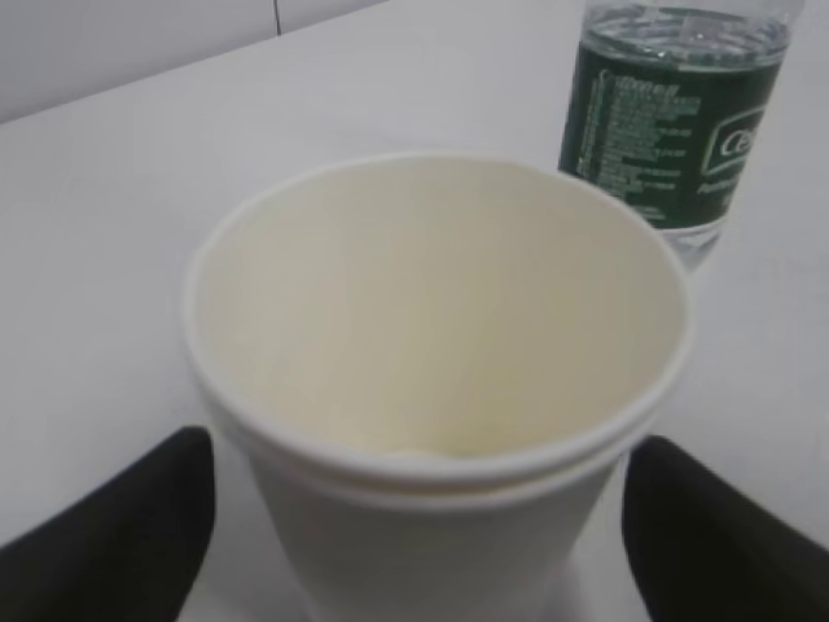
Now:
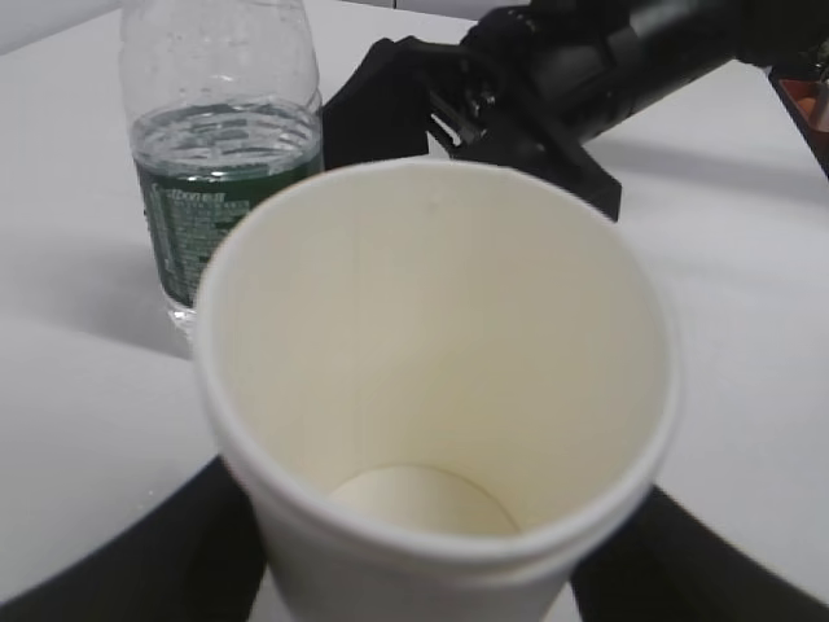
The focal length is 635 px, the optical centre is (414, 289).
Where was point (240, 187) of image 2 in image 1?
[698, 81]
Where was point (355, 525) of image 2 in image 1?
moved
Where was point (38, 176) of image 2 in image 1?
[415, 101]
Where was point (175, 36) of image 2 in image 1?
out of view
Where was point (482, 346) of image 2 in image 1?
out of view
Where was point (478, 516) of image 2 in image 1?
out of view
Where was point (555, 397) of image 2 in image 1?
out of view
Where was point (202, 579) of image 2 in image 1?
on the gripper
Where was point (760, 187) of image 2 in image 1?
out of view
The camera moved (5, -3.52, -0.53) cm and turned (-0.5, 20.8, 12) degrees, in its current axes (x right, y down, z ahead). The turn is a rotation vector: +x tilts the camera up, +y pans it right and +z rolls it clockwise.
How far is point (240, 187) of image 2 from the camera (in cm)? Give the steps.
In image 1: (698, 81)
Lens distortion: small
With the camera's turn undone = (698, 81) rotated by (0.5, -20.8, -12) degrees = (408, 63)
Shift in x = 408 - 240 = 168 px
Pixels from centre = 408 - 414 = -6 px
Depth = (focal length · move right - pixels from centre · move ahead) / shift = (635 · 5 - (-6) · (-0.53)) / 168 = (3175 - 3.18) / 168 = 3171.82 / 168 = 18.9 cm
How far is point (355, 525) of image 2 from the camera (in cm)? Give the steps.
In image 1: it moved, so can't triangulate
Estimated depth ≈ 6.1 cm
